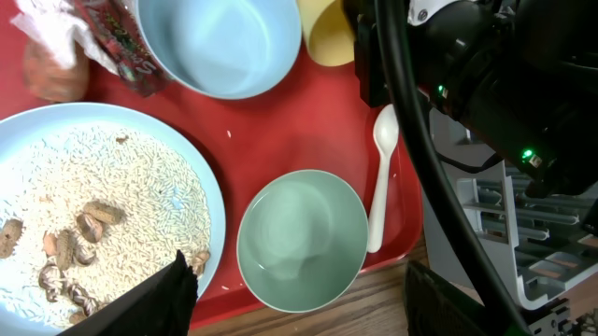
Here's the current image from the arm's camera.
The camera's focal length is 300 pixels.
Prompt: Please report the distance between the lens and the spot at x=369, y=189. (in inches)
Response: About 12.8 inches.

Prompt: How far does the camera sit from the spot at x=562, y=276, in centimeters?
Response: About 30.7 centimeters.

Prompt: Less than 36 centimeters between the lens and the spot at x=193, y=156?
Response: Yes.

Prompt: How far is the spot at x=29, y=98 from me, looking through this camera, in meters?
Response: About 0.213 meters.

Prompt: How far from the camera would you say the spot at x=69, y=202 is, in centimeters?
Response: About 22.1 centimeters.

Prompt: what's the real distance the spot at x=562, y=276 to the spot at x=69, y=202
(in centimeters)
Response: About 45.5 centimeters.

